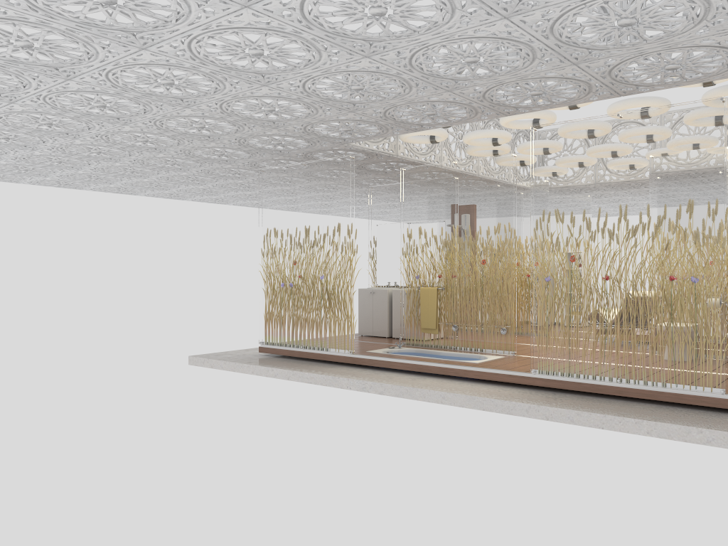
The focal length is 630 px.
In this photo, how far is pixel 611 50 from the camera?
4.88 m

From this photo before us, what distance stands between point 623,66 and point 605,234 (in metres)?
1.62

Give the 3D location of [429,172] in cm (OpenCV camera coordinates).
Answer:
(92, -143, 894)

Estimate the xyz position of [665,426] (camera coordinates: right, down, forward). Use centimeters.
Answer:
(248, 126, 517)

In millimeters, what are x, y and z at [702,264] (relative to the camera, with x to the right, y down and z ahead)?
(3012, -73, 5605)

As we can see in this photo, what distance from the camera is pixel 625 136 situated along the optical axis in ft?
19.8

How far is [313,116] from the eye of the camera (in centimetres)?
697

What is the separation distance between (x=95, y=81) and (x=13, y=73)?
25.9 inches

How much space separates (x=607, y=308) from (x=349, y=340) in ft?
11.0

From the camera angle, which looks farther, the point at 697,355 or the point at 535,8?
the point at 697,355

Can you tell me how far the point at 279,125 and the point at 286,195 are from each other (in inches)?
68.6

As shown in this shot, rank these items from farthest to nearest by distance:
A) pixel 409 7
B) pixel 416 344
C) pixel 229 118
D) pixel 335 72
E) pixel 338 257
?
1. pixel 416 344
2. pixel 338 257
3. pixel 229 118
4. pixel 335 72
5. pixel 409 7

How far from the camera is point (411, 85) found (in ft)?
19.0

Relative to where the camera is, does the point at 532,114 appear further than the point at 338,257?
No

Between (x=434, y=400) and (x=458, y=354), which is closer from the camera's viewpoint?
(x=434, y=400)

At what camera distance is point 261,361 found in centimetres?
877

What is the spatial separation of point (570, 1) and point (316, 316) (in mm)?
5539

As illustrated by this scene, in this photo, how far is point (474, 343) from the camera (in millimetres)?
8475

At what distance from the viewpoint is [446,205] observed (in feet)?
28.7

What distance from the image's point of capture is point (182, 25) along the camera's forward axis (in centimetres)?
440

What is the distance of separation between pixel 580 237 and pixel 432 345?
125 inches

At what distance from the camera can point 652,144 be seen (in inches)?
231

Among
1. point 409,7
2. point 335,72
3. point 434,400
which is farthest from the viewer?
point 434,400
